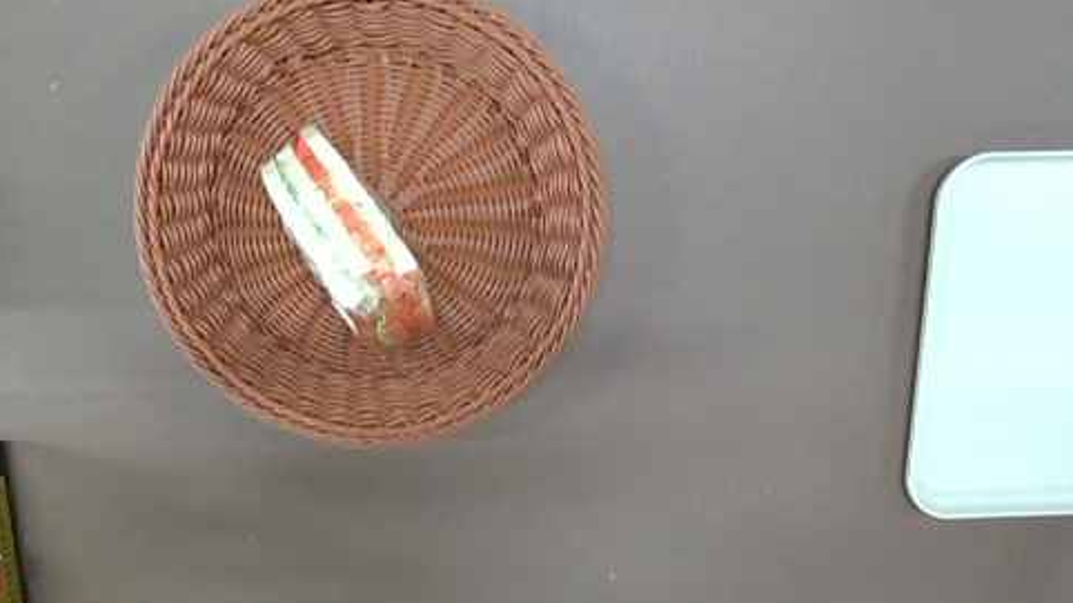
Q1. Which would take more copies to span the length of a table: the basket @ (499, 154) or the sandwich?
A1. the sandwich

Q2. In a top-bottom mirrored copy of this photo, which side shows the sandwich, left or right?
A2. left

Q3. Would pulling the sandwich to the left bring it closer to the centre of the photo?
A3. no

